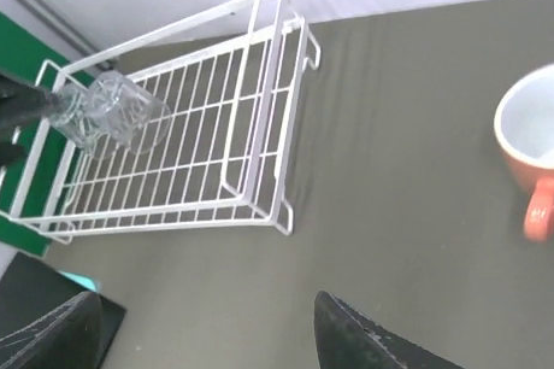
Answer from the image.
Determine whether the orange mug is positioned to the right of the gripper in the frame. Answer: Yes
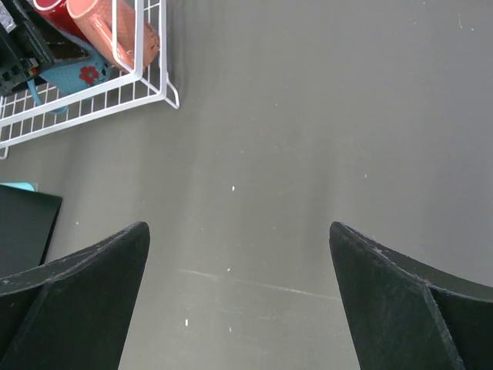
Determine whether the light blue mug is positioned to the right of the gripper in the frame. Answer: No
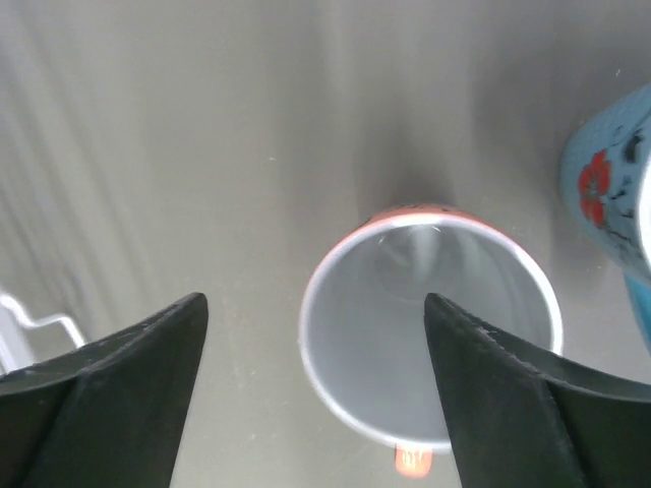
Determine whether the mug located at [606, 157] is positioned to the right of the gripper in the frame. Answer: Yes
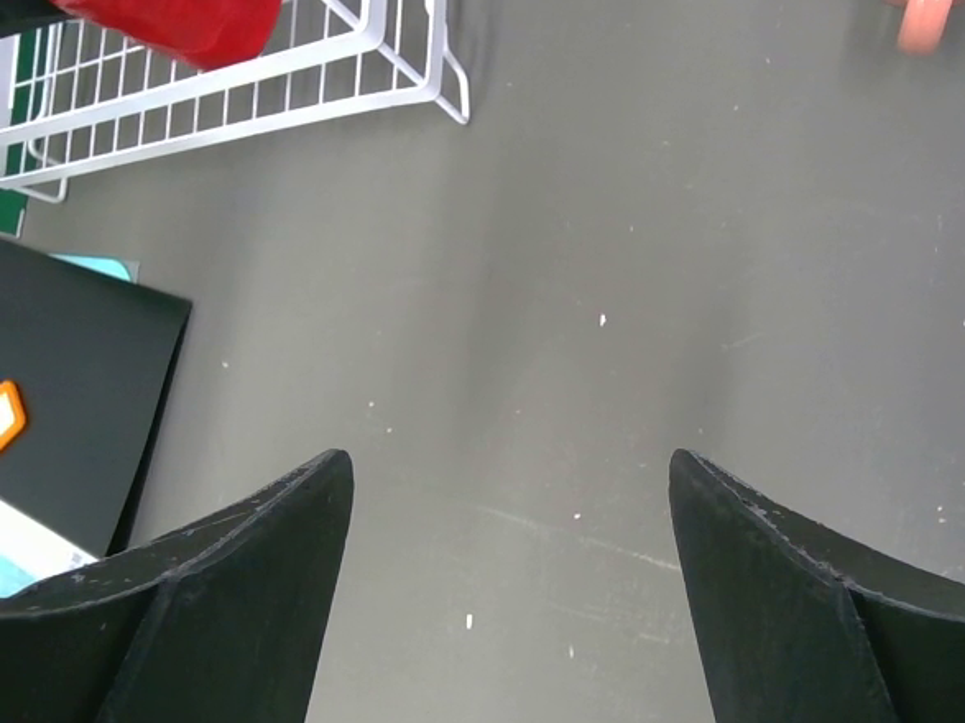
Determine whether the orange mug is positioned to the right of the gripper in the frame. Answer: Yes
